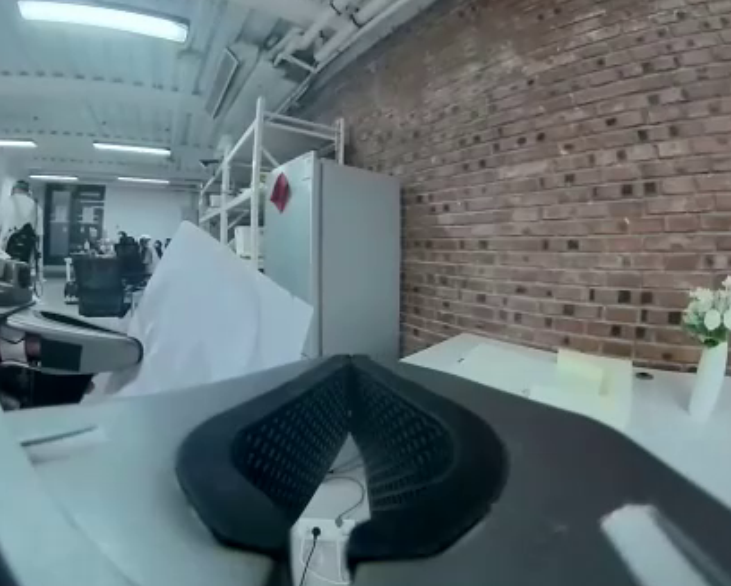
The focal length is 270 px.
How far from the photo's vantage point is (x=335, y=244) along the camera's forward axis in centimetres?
109.7

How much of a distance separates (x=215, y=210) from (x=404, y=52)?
7.260ft

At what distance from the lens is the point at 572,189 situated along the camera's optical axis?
78.0 cm

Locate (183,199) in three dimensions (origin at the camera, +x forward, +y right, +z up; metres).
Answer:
(4.299, -3.466, 1.627)

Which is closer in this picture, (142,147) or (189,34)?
(189,34)

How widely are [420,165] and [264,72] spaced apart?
5.367 ft

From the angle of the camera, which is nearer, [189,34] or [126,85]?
[189,34]

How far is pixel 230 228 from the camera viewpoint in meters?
2.20

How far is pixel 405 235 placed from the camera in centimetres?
142.2

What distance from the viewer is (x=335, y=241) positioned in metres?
1.09

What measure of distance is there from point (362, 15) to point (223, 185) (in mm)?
1726

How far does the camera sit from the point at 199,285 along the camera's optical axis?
22.7 cm

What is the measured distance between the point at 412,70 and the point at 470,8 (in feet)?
1.52

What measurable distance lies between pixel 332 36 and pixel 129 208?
4795 mm

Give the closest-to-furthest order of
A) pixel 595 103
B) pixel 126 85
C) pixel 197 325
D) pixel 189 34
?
pixel 197 325 < pixel 595 103 < pixel 189 34 < pixel 126 85

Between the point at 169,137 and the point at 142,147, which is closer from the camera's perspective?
the point at 142,147

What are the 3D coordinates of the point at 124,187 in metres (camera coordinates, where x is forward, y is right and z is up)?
(3.611, -4.381, 1.680)

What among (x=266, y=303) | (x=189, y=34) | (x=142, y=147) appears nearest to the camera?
(x=266, y=303)

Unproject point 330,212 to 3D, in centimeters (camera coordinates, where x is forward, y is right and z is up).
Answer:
(105.1, -14.2, 32.3)

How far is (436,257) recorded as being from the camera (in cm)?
129.2

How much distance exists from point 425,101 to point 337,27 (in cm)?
80.0

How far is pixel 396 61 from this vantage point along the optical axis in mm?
1242

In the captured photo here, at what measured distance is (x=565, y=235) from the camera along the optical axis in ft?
2.75
